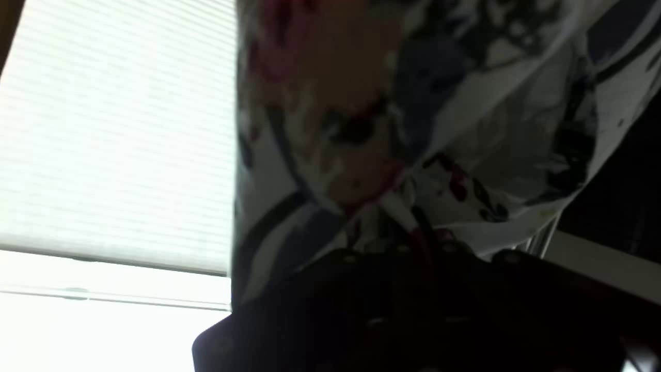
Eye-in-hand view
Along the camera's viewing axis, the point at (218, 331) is 8.9 centimeters out.
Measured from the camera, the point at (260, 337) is 8.8 centimeters away.
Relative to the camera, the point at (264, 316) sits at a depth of 9.3 centimeters.
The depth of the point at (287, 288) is 10.4 centimeters.
